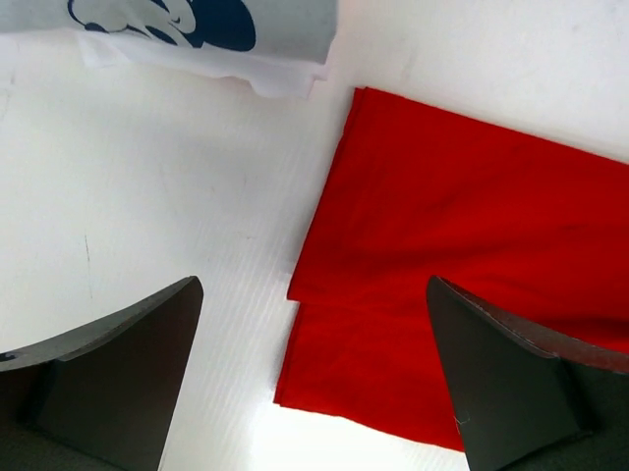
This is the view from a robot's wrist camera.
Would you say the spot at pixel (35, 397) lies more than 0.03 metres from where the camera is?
Yes

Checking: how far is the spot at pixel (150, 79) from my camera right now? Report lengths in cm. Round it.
Depth: 22 centimetres.

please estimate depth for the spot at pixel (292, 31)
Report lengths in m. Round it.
The depth is 0.15 metres.

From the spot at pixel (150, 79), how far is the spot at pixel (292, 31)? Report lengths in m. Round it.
I get 0.11 metres.

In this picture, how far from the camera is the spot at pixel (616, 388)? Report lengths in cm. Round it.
Estimated at 5 centimetres.

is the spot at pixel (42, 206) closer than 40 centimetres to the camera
Yes

